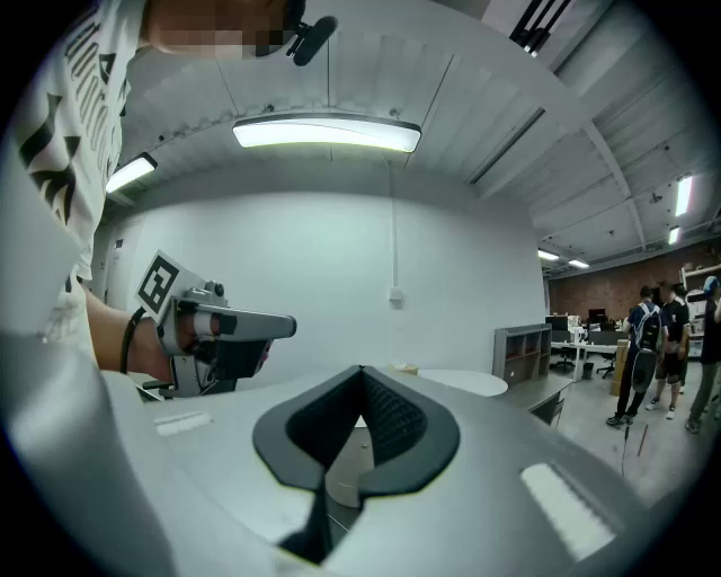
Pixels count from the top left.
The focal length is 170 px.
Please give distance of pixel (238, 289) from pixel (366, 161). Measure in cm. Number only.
160.7
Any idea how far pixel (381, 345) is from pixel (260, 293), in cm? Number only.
99.7
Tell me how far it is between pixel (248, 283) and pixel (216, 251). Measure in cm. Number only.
45.2
